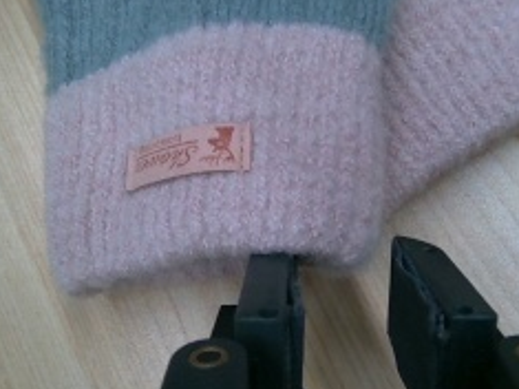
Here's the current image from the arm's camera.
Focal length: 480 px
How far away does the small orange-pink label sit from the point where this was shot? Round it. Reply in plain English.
The estimated depth of the small orange-pink label from the camera is 11 centimetres.
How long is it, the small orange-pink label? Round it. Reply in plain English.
Taking its longest dimension, the small orange-pink label measures about 3 centimetres.
